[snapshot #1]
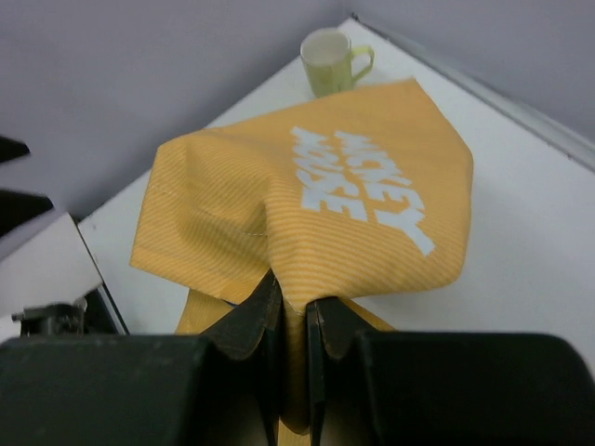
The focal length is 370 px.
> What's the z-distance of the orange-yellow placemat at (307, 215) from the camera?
0.124 m.
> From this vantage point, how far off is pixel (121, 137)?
0.683 m.
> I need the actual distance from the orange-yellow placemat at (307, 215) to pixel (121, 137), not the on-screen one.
0.667 m.
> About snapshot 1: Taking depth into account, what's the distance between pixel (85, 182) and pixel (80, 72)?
0.219 m.
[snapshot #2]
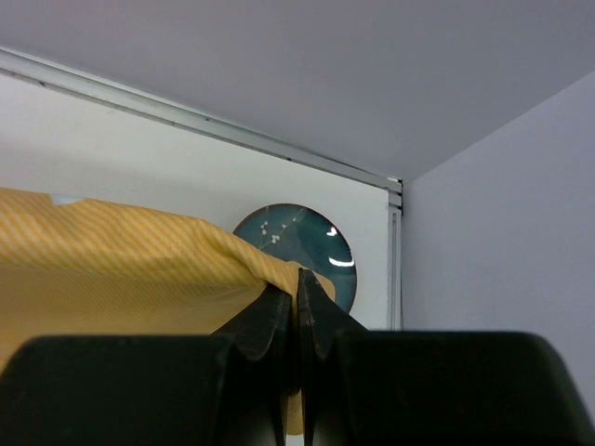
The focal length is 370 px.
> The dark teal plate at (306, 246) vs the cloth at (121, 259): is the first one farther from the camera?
Yes.
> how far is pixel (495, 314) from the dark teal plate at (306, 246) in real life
0.285 m.
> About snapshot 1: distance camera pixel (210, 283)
0.149 m.
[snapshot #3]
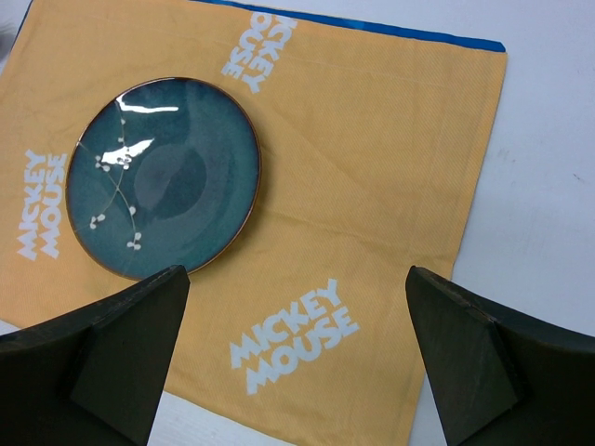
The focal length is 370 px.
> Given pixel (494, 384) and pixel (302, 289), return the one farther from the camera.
Pixel (302, 289).
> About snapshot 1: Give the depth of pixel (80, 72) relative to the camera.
0.562 m.
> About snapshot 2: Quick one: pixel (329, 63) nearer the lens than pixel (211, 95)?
Yes.
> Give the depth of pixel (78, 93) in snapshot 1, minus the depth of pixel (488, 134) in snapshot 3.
0.241 m.
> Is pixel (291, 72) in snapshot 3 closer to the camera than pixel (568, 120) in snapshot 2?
Yes.
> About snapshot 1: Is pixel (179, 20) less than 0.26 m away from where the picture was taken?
No.
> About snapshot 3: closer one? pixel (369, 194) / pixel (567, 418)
Pixel (567, 418).
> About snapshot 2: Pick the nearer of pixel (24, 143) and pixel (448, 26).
Pixel (448, 26).
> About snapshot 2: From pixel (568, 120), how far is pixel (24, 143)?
0.711 m.
